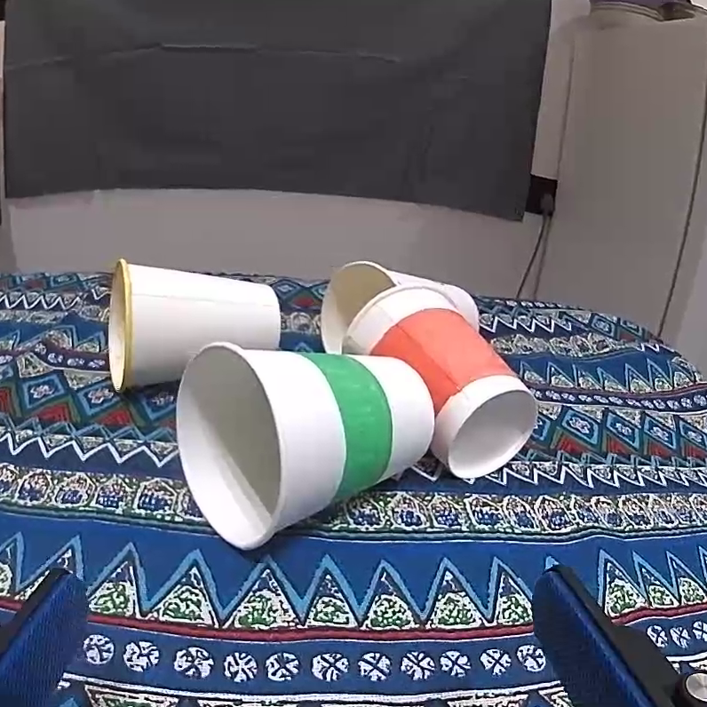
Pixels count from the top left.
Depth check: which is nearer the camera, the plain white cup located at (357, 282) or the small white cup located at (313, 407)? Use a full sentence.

Of the plain white cup located at (357, 282) and the small white cup located at (313, 407), nearest the camera position is the small white cup.

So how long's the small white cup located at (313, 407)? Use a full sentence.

In the real world, the longest dimension of the small white cup located at (313, 407) is about 10.3 centimeters.

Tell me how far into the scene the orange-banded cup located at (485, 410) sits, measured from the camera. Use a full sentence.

From the look of it, the orange-banded cup located at (485, 410) is 23.5 centimeters from the camera.

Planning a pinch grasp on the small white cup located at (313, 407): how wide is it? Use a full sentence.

The true width of the small white cup located at (313, 407) is 5.9 centimeters.

